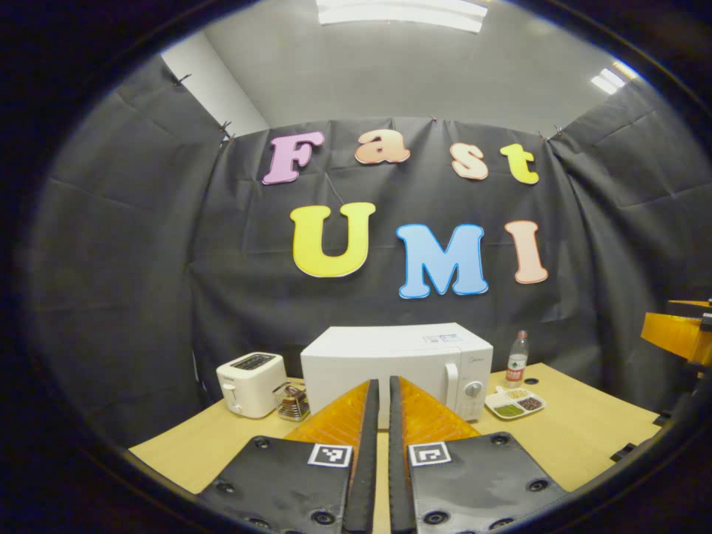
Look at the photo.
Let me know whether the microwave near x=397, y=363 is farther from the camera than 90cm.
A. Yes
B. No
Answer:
B
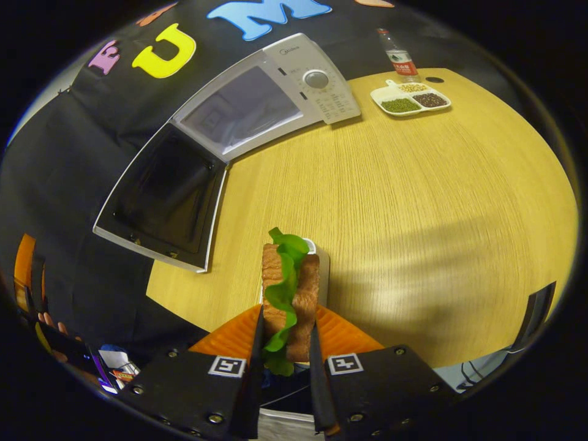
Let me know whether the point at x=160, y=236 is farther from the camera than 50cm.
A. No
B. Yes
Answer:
A
